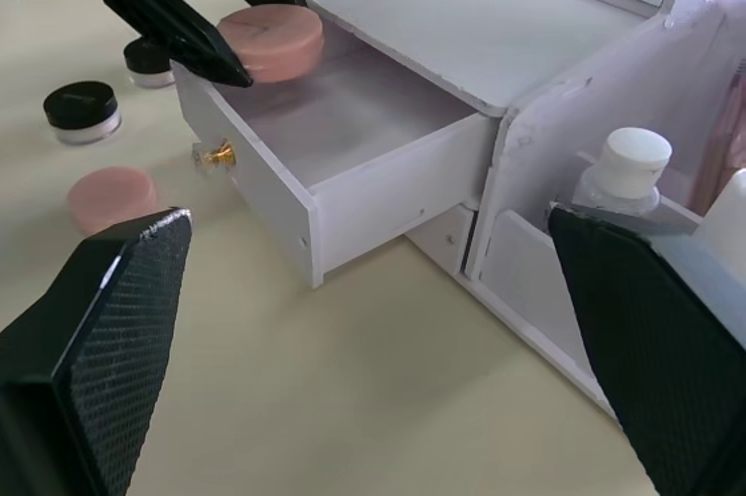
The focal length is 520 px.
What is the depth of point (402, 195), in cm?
22.5
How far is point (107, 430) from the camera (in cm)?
6.3
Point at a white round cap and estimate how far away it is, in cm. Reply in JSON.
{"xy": [637, 154], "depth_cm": 20.2}
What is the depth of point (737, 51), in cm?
27.1
